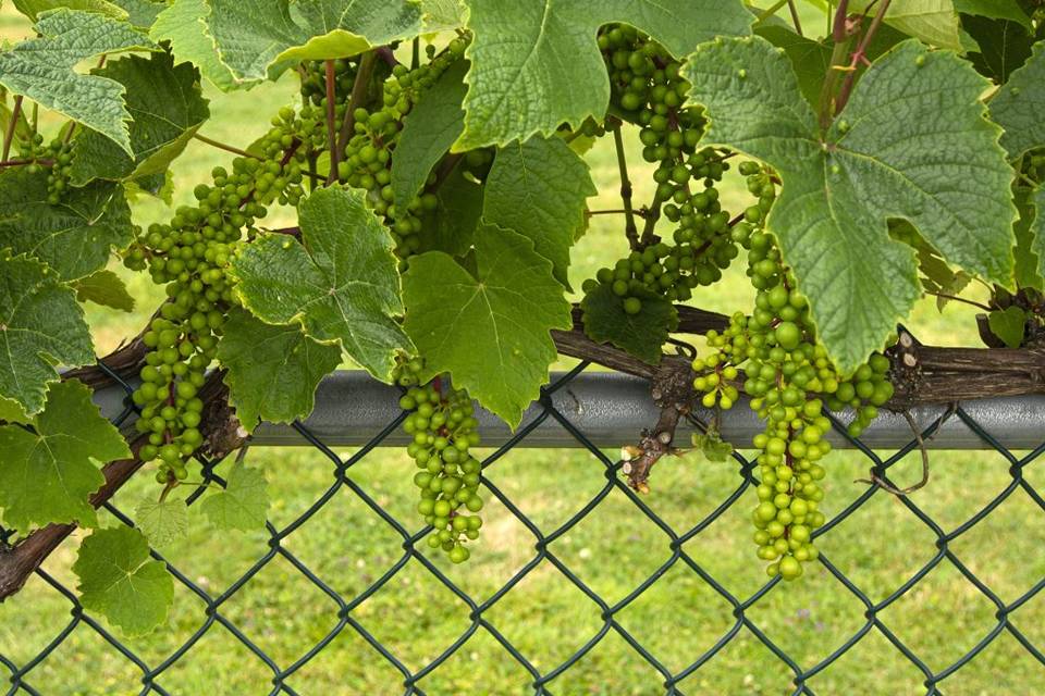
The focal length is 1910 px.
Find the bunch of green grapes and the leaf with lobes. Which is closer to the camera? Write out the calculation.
Bunch of green grapes: at (204, 288), depth ≈ 104.2 cm
Leaf with lobes: at (867, 177), depth ≈ 89.1 cm
Compare the depths: 89.1 < 104.2
Closer to the camera: leaf with lobes
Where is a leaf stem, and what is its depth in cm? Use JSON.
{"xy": [625, 189], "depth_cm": 108.6}
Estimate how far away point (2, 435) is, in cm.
107.1
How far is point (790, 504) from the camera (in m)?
0.958
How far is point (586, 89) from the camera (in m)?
0.886
